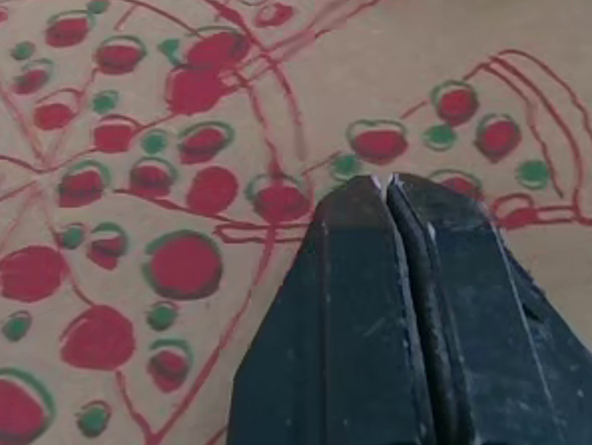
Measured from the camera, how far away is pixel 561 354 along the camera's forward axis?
0.065 metres

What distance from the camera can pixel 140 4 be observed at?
13.3cm

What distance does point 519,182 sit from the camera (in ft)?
0.358

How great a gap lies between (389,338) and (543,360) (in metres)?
0.012

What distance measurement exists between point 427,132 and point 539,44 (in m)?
0.027

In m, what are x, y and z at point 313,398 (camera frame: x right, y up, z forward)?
(0.001, -0.013, 0.063)

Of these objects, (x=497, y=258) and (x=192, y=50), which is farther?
(x=192, y=50)

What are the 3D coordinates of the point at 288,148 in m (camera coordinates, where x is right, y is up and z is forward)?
(-0.001, 0.011, 0.115)

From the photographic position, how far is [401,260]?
0.073 m

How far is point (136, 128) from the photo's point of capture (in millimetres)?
120

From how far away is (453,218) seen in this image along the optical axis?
7.7 cm

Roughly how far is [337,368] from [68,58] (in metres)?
0.086

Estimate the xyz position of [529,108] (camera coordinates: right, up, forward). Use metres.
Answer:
(0.035, 0.017, 0.115)

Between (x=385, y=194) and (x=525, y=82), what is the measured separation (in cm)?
4.5

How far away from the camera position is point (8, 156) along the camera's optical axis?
0.118 metres

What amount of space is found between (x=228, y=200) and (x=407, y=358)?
0.052 m

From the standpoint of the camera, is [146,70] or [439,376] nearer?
[439,376]

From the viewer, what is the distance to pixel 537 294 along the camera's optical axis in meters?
0.069

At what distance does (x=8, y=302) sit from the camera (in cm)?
10.7

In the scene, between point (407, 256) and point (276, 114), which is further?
point (276, 114)

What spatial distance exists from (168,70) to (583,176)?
0.065 meters
